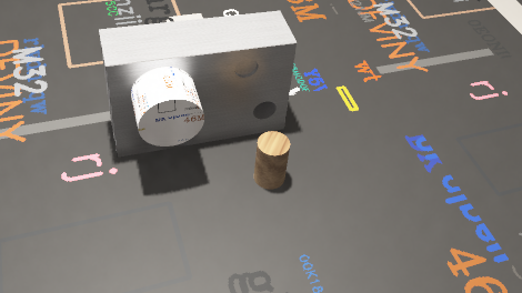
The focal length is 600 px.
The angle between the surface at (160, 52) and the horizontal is 1 degree.
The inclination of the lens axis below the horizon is 48 degrees.
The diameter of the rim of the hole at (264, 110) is 1.9 centimetres.
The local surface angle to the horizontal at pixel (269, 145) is 0 degrees.
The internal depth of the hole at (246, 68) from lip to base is 0.3 centimetres.
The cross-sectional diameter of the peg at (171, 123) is 4.5 centimetres.
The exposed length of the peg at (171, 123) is 3.4 centimetres.
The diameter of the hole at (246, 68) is 1.8 centimetres.
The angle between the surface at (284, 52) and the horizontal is 90 degrees.
